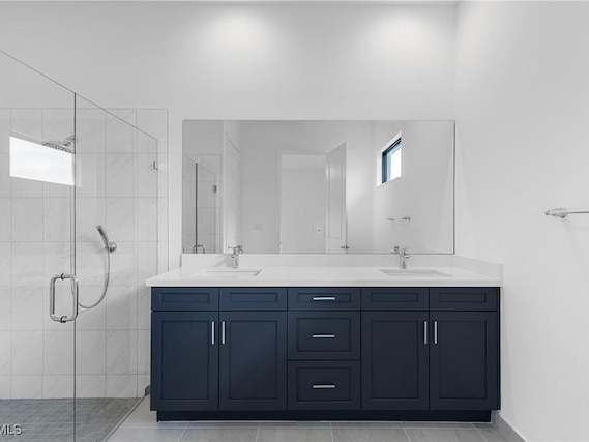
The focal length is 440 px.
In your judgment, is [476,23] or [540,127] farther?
[476,23]

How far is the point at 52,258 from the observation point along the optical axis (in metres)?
1.88

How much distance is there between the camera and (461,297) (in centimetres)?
254

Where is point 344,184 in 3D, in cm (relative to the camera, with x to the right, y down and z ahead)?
(35, -26, 313)

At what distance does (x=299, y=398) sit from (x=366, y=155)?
168cm

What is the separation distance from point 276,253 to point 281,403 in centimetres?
103

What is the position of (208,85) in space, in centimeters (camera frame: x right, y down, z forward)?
(-61, -97, 311)

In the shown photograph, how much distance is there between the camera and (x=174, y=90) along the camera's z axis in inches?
122

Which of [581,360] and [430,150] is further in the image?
[430,150]

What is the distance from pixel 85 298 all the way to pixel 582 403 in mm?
2319

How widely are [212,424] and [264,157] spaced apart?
1769 millimetres

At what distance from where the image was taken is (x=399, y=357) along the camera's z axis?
99.9 inches

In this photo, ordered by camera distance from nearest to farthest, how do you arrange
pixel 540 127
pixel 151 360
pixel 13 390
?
pixel 13 390 → pixel 540 127 → pixel 151 360

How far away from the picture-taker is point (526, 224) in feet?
7.26

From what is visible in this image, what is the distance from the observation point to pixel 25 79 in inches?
63.7

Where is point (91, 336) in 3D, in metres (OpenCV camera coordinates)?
(-1.11, 0.63, 2.36)

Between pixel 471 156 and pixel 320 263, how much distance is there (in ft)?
4.02

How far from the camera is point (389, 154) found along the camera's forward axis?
3111mm

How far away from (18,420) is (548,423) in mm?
2277

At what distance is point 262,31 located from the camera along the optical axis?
3.12m

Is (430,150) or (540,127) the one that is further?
(430,150)

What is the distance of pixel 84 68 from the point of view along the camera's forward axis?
308 cm

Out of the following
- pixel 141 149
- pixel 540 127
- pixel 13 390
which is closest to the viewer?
pixel 13 390
